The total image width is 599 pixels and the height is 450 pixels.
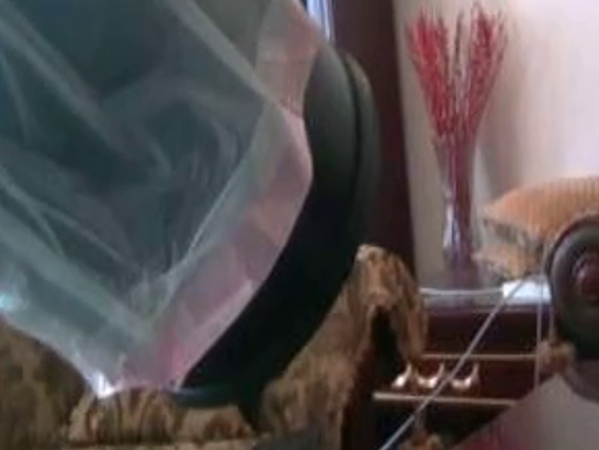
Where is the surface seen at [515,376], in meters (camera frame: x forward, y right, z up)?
(1.645, 0.545, -0.289)

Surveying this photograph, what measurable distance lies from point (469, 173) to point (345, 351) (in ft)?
4.716

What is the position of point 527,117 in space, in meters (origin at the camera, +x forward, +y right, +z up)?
(2.455, 0.863, 0.311)

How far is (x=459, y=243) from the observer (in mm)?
2456

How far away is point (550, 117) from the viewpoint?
2.389m

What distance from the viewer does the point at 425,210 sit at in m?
2.826

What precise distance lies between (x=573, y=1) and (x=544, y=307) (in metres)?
1.131

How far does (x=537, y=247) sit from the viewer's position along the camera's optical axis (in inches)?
71.70

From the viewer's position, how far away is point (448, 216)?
8.152ft

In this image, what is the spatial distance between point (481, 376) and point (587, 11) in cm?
117.1

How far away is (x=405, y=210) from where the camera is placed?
2.863m

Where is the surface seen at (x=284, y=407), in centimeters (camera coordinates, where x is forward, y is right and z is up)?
(123.7, -2.1, -24.4)

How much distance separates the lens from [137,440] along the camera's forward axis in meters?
1.260

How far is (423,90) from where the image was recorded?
2.559 metres

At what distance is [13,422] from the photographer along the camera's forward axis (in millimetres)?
1369
